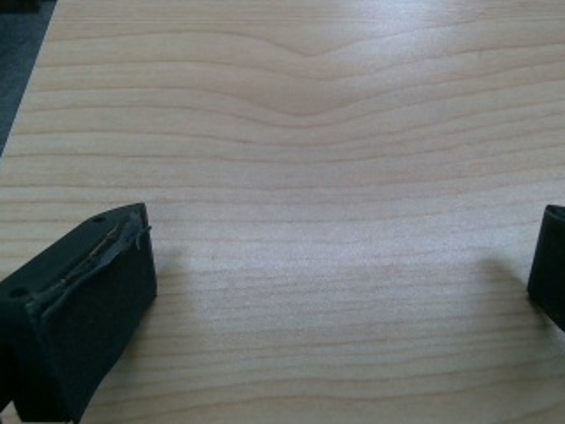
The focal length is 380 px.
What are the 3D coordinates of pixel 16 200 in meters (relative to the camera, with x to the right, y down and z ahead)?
(-0.077, -0.003, 0.114)

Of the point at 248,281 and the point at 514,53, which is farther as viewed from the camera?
the point at 514,53

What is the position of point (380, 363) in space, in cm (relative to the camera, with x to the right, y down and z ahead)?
(2.3, 3.6, 9.0)

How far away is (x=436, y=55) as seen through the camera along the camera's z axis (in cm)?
12.8

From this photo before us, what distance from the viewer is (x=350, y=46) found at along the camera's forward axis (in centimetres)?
13.1

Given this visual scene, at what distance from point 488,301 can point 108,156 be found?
0.114 meters

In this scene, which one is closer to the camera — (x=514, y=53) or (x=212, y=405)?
(x=212, y=405)

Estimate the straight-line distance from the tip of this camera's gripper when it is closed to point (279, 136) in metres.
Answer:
0.035

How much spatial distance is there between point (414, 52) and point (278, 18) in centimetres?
5.0

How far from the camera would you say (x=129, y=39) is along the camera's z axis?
138mm

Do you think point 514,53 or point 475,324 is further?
point 514,53

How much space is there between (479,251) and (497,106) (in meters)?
0.050

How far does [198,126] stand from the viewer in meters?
0.121

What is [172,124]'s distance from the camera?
0.400 ft

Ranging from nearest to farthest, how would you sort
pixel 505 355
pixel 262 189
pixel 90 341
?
1. pixel 90 341
2. pixel 505 355
3. pixel 262 189

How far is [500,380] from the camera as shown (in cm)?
8.6

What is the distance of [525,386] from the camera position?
85 mm

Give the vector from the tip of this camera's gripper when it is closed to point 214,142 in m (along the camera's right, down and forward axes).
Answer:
(-0.036, -0.029, 0.005)

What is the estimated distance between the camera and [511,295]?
9.4 cm

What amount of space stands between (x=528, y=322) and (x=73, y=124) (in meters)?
0.142

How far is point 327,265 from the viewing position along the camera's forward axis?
0.100 meters

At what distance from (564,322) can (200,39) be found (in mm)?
135

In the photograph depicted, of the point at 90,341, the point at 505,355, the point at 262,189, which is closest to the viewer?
the point at 90,341

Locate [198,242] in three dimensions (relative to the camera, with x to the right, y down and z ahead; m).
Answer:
(-0.023, 0.008, 0.105)

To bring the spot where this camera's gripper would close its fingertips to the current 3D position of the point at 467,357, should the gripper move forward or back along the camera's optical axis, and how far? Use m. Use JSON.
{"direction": "back", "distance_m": 0.024}

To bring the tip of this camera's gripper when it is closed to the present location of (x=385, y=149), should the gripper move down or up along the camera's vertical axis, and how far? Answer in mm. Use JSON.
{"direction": "up", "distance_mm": 26}

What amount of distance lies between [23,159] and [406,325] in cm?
12.1
